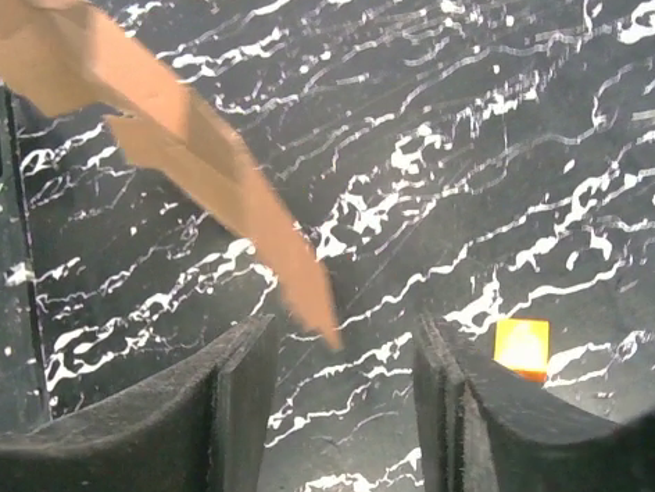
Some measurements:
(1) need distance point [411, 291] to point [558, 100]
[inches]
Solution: 6.9
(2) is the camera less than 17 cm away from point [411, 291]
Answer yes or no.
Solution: no
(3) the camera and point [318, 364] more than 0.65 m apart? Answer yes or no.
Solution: no
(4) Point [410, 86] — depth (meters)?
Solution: 0.431
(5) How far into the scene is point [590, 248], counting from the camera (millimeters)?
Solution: 331
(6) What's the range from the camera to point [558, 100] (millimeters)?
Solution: 382
